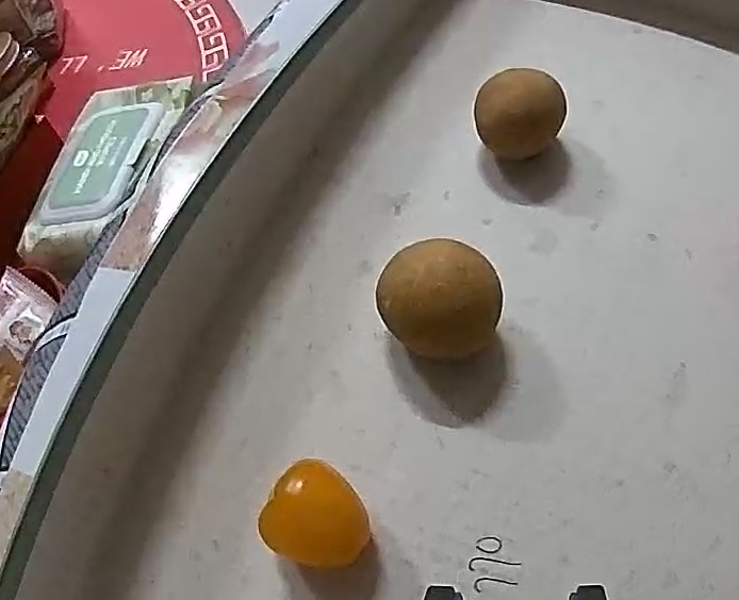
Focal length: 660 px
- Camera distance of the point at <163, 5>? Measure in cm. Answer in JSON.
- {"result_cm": 60.0}
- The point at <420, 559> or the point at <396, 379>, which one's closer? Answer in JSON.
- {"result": "point at <420, 559>"}
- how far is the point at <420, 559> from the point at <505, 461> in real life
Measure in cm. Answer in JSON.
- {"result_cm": 2.8}
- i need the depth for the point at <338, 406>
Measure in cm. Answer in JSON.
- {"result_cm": 14.7}
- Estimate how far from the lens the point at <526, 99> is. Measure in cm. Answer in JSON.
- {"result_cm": 16.0}
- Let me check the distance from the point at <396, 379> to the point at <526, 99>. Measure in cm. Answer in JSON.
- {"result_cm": 7.8}
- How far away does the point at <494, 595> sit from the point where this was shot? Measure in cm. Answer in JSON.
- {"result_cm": 12.0}
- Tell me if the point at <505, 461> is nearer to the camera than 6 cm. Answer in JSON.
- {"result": false}
